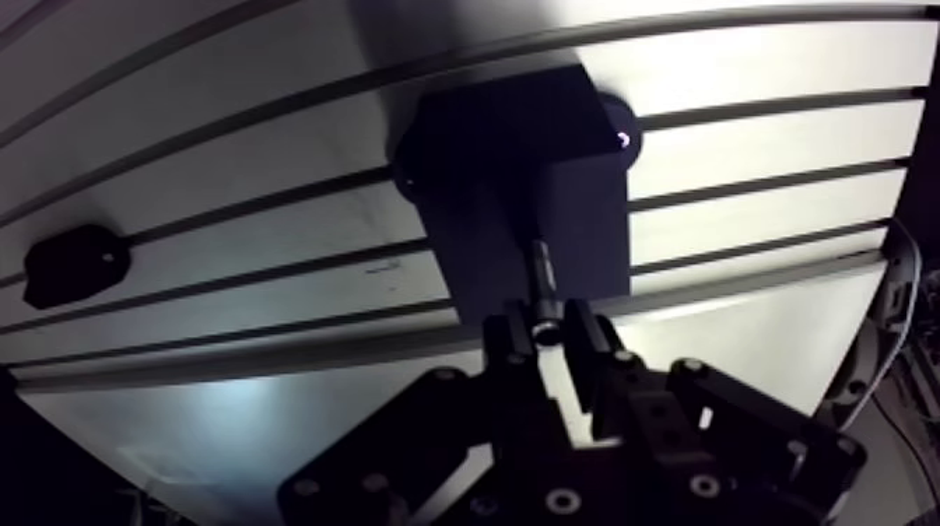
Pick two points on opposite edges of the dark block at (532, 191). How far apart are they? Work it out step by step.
Physical size ≈ 7.5 cm
Opposite edges: (422, 219), (629, 167)
Size in the image = √((629 − 422)² + (219 − 167)²) = 213 px
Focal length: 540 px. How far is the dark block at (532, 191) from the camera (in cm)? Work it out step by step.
Depth = focal length × physical size ÷ size in the image = 540 × 7.5 ÷ 213 = 19.0 cm
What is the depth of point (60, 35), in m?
0.194
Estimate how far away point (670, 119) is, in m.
0.239
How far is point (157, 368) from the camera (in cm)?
39.1
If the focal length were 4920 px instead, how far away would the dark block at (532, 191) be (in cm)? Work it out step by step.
Depth = focal length × physical size ÷ size in the image = 4920 × 7.5 ÷ 213 = 173.2 cm
